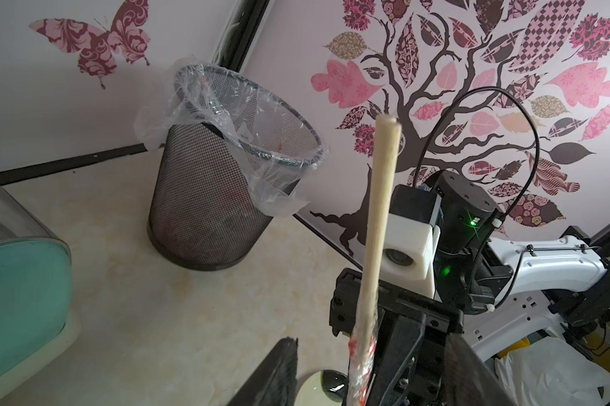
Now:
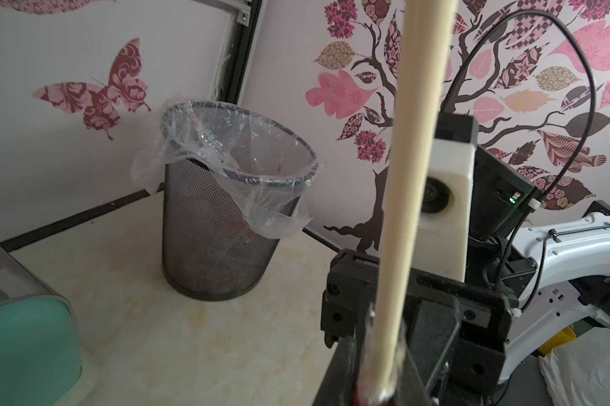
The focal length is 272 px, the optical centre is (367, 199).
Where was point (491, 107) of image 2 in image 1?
[487, 123]
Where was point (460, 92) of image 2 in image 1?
[461, 104]
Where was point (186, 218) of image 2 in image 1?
[186, 183]
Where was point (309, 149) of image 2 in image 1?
[314, 134]
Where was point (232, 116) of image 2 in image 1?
[241, 87]
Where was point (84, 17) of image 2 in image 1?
out of view
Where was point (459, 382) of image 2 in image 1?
moved
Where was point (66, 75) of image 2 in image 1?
[68, 12]
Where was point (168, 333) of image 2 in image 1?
[151, 296]
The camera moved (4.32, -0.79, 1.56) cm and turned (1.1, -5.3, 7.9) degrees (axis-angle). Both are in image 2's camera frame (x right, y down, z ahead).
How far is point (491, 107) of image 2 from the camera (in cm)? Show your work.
Match in image 1: (487, 123)
Lens distortion: small, but non-square pixels can throw off triangulation
Depth ≈ 63.3 cm
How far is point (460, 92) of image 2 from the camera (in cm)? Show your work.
Match in image 1: (461, 104)
Lens distortion: small, but non-square pixels can throw off triangulation
Depth ≈ 63.8 cm
